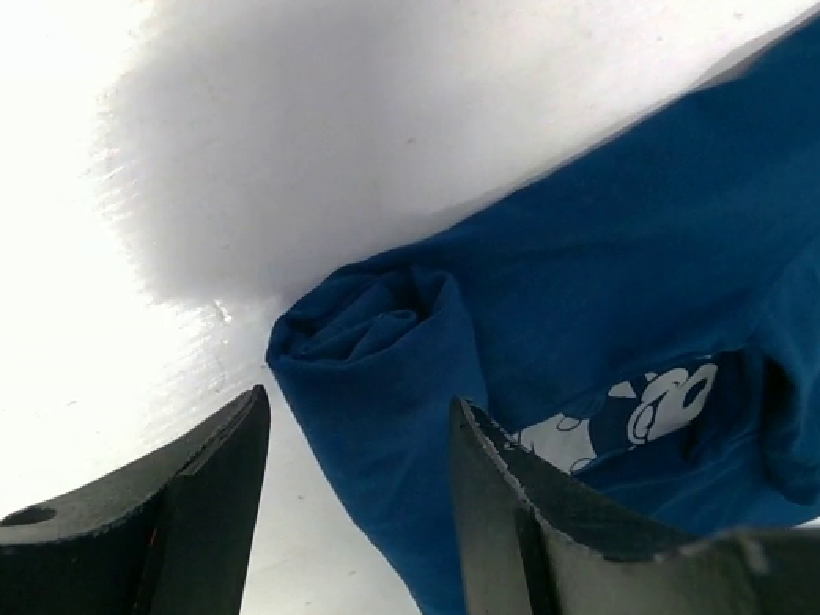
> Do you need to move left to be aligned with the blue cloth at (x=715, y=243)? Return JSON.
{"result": false}
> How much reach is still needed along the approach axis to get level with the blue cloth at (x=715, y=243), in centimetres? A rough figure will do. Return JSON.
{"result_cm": 7}
